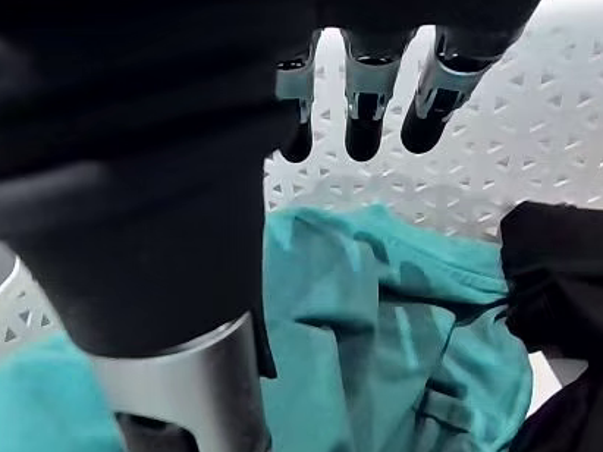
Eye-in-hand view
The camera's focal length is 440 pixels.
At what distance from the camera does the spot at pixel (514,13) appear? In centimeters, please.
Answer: 8 centimeters
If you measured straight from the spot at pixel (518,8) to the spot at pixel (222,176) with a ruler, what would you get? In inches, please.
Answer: 2 inches
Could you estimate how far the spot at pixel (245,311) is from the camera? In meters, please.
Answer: 0.06 meters
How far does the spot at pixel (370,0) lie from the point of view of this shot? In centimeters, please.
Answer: 7 centimeters
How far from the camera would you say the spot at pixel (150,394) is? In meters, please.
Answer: 0.06 meters
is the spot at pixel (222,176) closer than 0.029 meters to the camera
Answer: no
